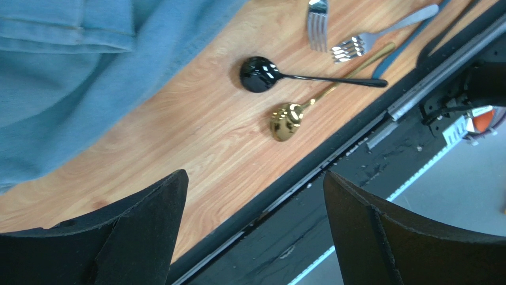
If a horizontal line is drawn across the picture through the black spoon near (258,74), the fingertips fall below it.
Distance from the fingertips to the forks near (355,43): 257 mm.
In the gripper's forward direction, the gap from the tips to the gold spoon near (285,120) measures 128 mm.
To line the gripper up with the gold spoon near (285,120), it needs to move 32 mm to the right.
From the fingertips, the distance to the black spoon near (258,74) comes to 154 mm.
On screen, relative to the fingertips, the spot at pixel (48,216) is lower.
